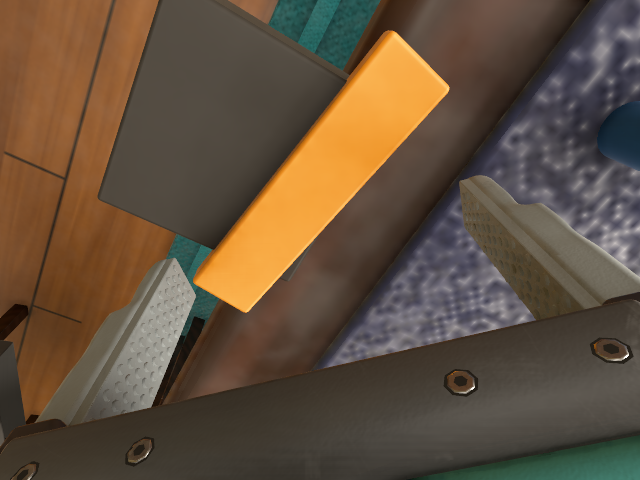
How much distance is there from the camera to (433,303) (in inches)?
9.49

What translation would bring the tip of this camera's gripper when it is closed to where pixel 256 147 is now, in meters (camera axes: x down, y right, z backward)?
(-0.037, -0.024, -0.001)

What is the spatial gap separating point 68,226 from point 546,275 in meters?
1.186

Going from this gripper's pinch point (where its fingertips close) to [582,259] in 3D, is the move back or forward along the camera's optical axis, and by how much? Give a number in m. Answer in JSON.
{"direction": "back", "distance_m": 0.064}

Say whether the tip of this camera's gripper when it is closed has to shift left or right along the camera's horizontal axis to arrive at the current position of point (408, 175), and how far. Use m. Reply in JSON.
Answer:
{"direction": "right", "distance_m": 0.049}

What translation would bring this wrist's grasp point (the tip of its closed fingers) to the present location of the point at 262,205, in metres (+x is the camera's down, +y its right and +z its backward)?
(-0.015, -0.023, -0.006)

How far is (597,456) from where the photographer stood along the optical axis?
0.143 ft

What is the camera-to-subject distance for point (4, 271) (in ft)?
3.596

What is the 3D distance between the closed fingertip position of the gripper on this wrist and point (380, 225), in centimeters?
8.3

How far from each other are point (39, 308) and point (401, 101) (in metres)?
1.357

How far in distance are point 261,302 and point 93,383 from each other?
0.153m

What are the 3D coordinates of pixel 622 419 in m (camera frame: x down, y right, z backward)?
(0.021, 0.036, -0.046)

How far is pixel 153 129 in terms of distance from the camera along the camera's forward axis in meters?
0.149

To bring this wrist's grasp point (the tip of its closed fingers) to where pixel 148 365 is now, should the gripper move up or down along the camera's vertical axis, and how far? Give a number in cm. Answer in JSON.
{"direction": "down", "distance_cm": 3.7}

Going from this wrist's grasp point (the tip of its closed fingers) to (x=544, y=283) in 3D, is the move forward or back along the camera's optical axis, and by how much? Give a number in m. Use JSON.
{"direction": "back", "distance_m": 0.062}

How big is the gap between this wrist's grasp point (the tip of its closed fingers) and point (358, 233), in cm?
8.0

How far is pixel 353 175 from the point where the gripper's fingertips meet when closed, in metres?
0.029

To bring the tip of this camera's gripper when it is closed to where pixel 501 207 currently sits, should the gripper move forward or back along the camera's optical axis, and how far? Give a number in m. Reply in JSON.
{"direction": "back", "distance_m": 0.035}

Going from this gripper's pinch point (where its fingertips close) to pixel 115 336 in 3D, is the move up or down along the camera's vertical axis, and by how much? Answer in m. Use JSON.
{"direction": "down", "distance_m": 0.028}

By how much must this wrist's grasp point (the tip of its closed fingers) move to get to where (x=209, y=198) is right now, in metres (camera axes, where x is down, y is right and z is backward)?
(-0.018, -0.045, -0.010)
